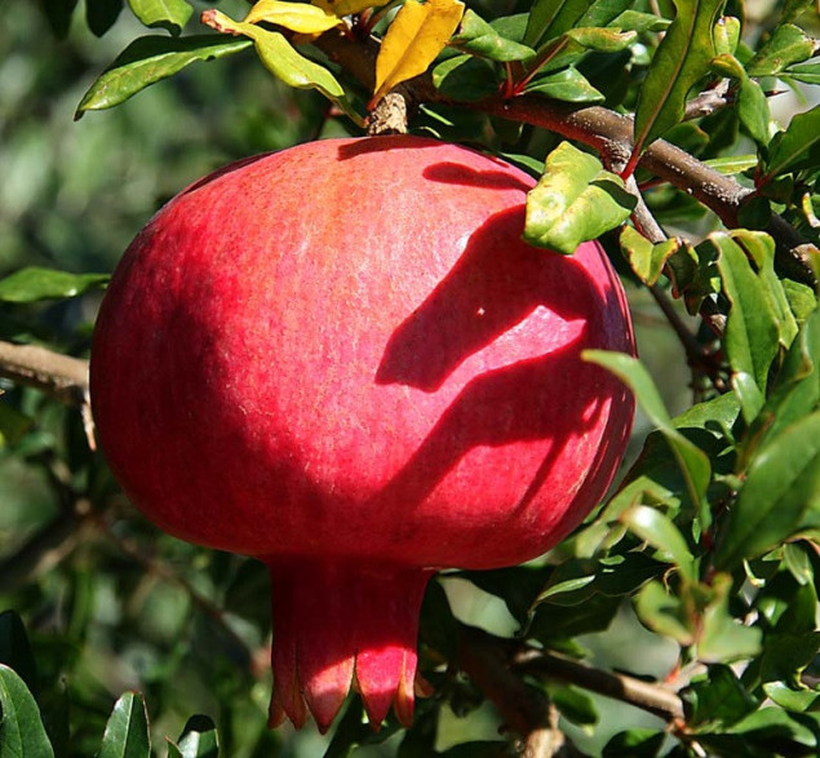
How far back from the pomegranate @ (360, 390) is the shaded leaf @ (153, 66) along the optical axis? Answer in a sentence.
The depth of the shaded leaf @ (153, 66) exceeds that of the pomegranate @ (360, 390) by 53 millimetres.

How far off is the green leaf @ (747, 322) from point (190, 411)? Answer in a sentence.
The green leaf @ (747, 322) lies at a distance from point (190, 411) of about 100 millimetres.

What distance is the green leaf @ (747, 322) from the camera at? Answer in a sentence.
The green leaf @ (747, 322) lies at roughly 348 millimetres from the camera.

